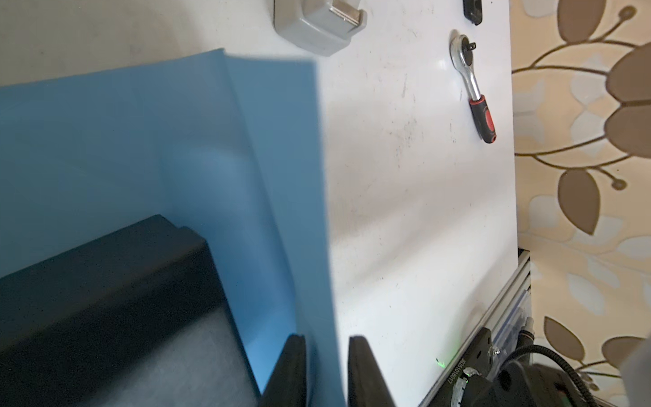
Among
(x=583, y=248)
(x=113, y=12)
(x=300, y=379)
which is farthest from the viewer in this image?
(x=583, y=248)

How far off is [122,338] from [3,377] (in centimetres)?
2.5

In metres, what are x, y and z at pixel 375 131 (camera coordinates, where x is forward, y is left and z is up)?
(0.267, -0.045, 0.061)

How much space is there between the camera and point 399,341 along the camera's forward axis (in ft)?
1.070

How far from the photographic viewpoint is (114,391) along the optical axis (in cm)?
9.4

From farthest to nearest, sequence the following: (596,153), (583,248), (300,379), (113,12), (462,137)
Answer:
1. (583,248)
2. (596,153)
3. (462,137)
4. (113,12)
5. (300,379)

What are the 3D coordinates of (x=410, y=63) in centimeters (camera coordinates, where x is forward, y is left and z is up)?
(29.0, -8.5, 13.1)

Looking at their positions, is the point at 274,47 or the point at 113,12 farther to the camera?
the point at 274,47

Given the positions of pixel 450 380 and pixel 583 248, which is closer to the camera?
pixel 450 380

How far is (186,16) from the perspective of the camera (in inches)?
6.26

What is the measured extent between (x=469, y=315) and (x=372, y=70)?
353 millimetres

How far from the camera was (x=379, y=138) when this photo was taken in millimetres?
272

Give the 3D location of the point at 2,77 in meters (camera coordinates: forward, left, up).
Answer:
(0.120, 0.131, 0.048)

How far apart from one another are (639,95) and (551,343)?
1.546ft

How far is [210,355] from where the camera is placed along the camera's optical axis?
11.2 centimetres

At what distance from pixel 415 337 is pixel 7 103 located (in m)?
0.370

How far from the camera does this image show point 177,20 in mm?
157

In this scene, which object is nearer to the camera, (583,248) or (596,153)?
(596,153)

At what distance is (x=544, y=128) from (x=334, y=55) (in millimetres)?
471

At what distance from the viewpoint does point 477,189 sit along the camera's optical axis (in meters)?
0.415

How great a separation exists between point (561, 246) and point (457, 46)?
439mm

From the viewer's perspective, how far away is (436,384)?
15.30 inches

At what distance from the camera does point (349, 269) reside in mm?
265
